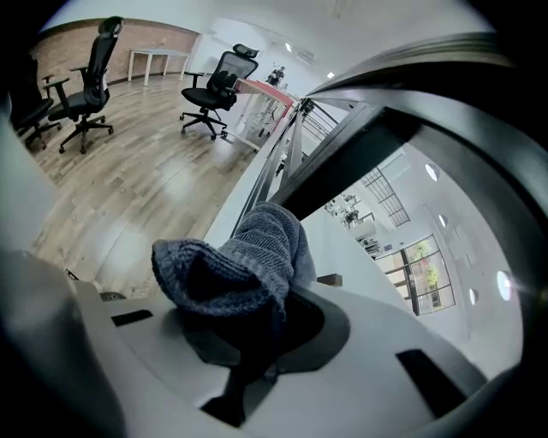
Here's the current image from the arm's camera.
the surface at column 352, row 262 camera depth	146.7 centimeters
